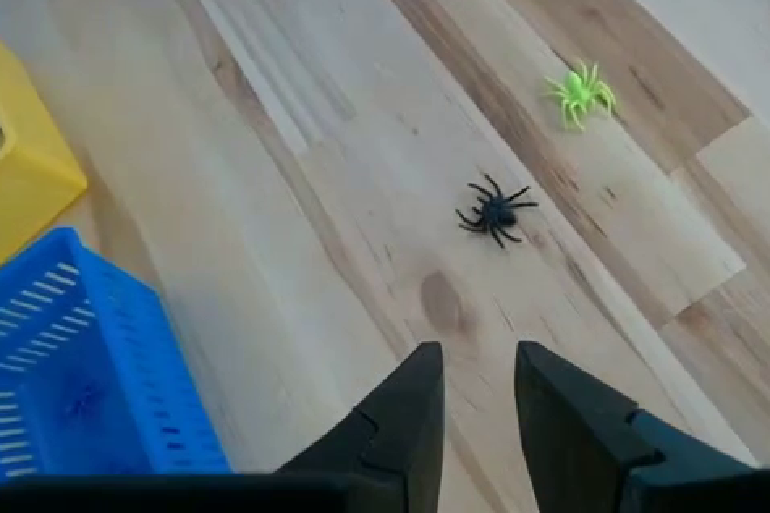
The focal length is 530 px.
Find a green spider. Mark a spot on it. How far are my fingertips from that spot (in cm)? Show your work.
Where the fingertips would meet: pixel (486, 363), depth ≈ 10.9 cm
Green spider: pixel (581, 93), depth ≈ 23.6 cm
Forward = object depth − fingertip depth = 23.6 − 10.9 = 12.7 cm
Right of the fingertips ≈ 5.5 cm
Down from the fingertips ≈ -10.0 cm
Total distance = √(forward² + right² + down²) = √(12.7² + 5.5² + (-10.0)²) = 17.1 cm
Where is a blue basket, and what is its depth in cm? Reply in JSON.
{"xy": [54, 389], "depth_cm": 26.7}
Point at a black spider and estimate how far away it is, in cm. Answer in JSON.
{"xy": [495, 211], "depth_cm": 23.3}
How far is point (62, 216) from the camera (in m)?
0.297
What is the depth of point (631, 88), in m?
0.234
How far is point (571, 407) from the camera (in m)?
0.075
